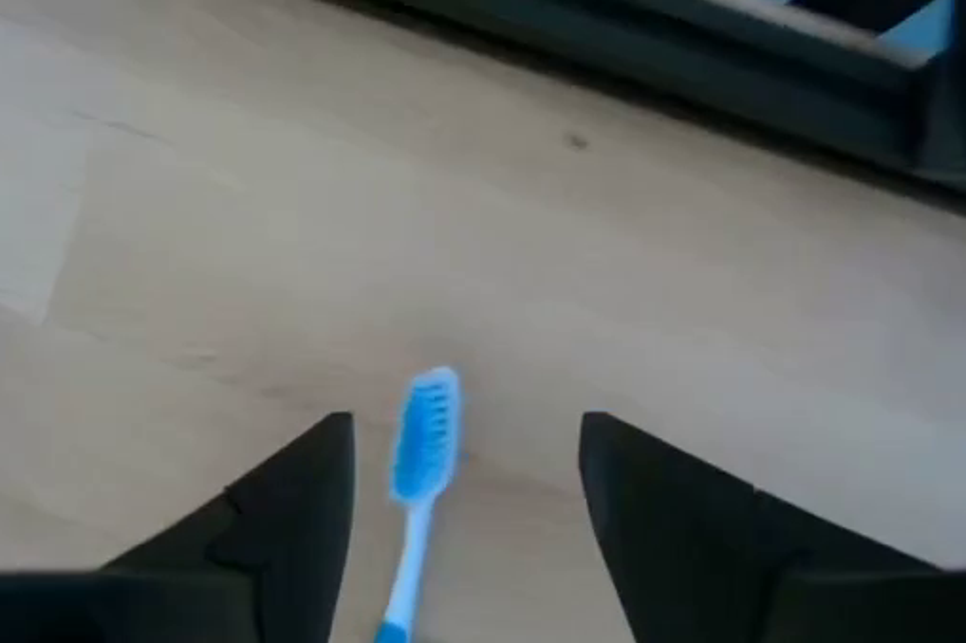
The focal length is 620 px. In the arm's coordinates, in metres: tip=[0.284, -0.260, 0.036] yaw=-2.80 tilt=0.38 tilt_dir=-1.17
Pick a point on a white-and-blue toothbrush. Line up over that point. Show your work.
White-and-blue toothbrush: at (429, 431)
Spot straight below the gripper: (462, 411)
Offset right in the image ≈ -0.008 m
Offset up in the image ≈ -0.005 m
Image right, in the arm's axes = (cos(yaw), sin(yaw)) = (cos(-2.80), sin(-2.80)) = (-0.942, -0.335)
Image up, in the arm's axes = (-sin(yaw), cos(yaw)) = (0.335, -0.942)
Move = offset right × image right + offset up × image up = -0.008 × (-0.942, -0.335) + (-0.005) × (0.335, -0.942) = (0.006, 0.007) m
Goal = tip + move = (0.284, -0.260) + (0.006, 0.007) = (0.290, -0.253) m
Length of the move = √(0.006² + 0.007²) = 0.009 m
Lined up to begin with (within 0.02 m)? 0.009 < 0.02, so yes
